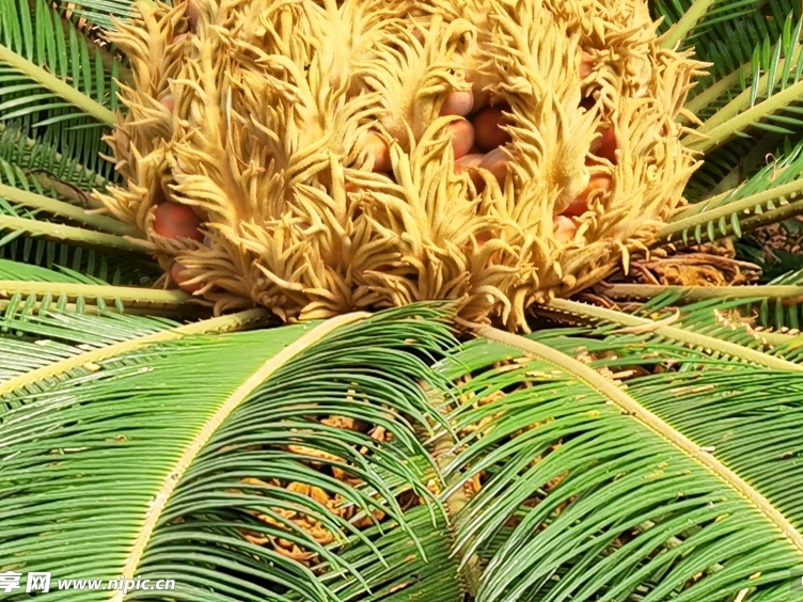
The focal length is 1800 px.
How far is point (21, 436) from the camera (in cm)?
99.5
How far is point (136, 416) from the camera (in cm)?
102.1
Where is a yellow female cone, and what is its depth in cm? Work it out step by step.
Location: (366, 104)
Endpoints: (117, 126), (681, 104)
Size in the image = √((681 − 117)² + (126 − 104)²) = 564 px
Physical size ≈ 39.0 cm
Distance = focal length × physical size ÷ size in the image = 1800 × 39.0 ÷ 564 = 124.5 cm
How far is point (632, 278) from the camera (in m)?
1.358
